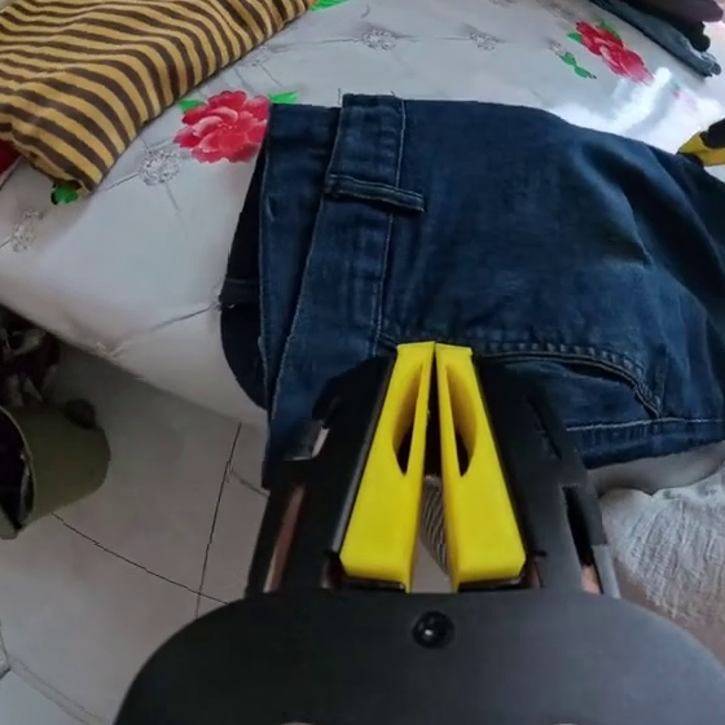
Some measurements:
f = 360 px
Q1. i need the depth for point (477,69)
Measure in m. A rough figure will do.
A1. 0.32 m

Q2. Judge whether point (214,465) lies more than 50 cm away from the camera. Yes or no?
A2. yes

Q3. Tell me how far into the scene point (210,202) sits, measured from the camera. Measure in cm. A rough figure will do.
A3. 26 cm

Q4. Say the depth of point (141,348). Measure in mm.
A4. 263 mm

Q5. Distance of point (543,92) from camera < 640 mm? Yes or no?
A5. yes

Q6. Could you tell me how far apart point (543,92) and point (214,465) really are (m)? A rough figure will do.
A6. 1.31 m

